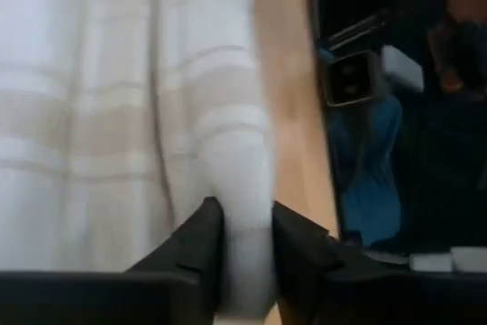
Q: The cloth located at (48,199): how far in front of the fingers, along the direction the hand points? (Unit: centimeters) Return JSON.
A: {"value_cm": 1.6}
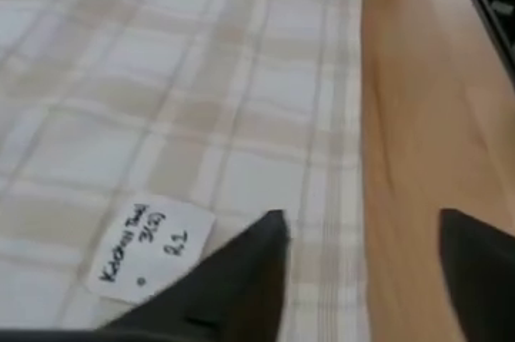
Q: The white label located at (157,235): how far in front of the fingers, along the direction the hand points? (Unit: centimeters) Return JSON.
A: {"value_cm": 6.7}
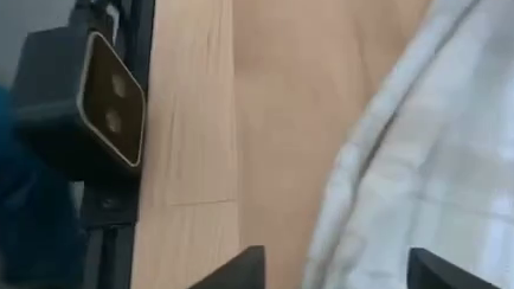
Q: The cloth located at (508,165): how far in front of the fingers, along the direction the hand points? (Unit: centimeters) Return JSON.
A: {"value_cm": 6.7}
